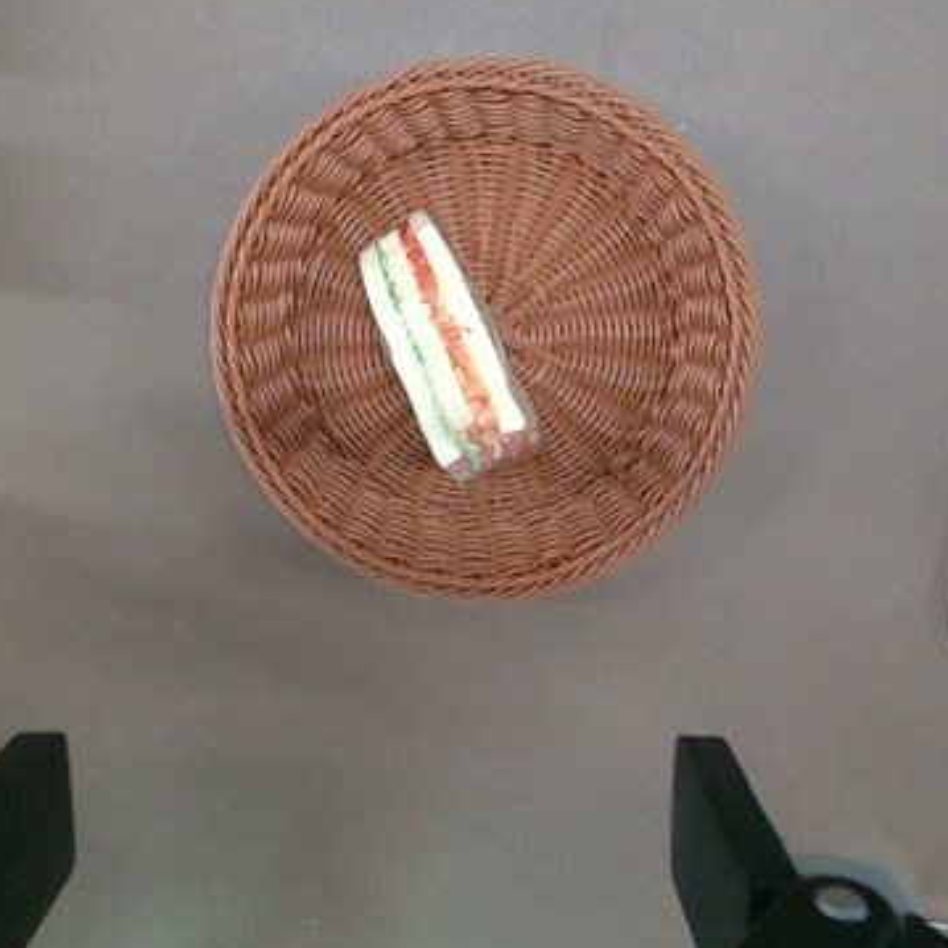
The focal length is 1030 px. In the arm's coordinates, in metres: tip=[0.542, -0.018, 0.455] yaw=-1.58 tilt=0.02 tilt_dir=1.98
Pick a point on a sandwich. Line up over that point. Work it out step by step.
Sandwich: at (450, 344)
Spot straight below the gripper: (442, 409)
Error right in the image ~ 0.004 m
Error up in the image ~ 0.029 m
Image right, in the arm's axes = (cos(yaw), sin(yaw)) = (cos(-1.58), sin(-1.58)) = (-0.009, -1.000)
Image up, in the arm's axes = (-sin(yaw), cos(yaw)) = (1.000, -0.009)
Move = error right * image right + error up * image up = 0.004 * (-0.009, -1.000) + 0.029 * (1.000, -0.009) = (0.029, -0.004) m
Target = tip + move = (0.542, -0.018) + (0.029, -0.004) = (0.571, -0.022) m
Distance to move = sqrt(0.029**2 + (-0.004)**2) = 0.029 m
Lined up before the move (within 0.02 m)? 0.029 >= 0.02, so no
